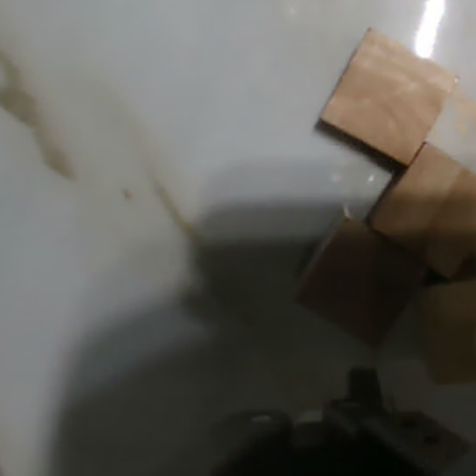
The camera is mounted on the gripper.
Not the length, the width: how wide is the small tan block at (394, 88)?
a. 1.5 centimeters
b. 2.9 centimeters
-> b.
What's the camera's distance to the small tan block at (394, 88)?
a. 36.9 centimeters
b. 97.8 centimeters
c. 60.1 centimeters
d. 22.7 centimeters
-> d.
